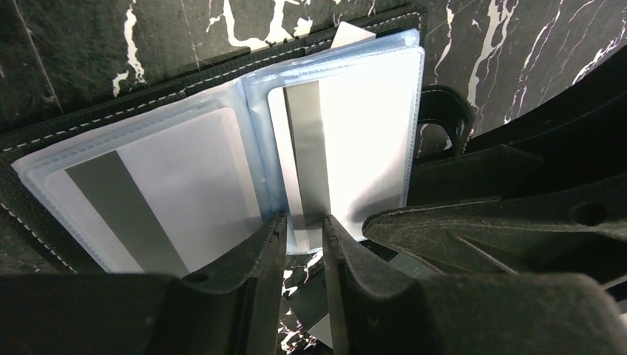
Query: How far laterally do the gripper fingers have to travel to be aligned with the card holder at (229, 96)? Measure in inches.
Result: Left by 0.9 inches.
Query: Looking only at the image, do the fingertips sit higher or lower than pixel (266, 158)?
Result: Lower.
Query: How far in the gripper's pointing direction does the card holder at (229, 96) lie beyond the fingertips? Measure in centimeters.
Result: About 0.7 centimeters.
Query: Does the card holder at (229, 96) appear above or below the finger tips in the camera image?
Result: Above.
